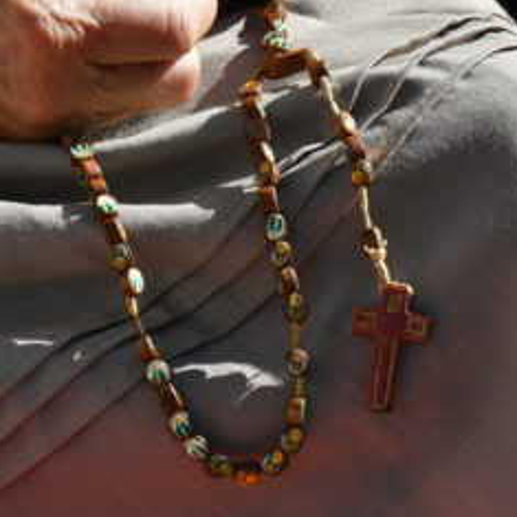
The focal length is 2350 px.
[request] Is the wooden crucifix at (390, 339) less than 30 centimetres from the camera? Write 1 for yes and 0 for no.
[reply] 0
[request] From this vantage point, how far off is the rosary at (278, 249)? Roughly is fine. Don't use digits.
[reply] Seventy-four centimetres
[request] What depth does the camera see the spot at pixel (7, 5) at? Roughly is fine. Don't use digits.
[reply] Seventy-six centimetres
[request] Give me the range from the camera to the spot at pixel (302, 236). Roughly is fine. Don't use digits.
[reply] Seventy-five centimetres
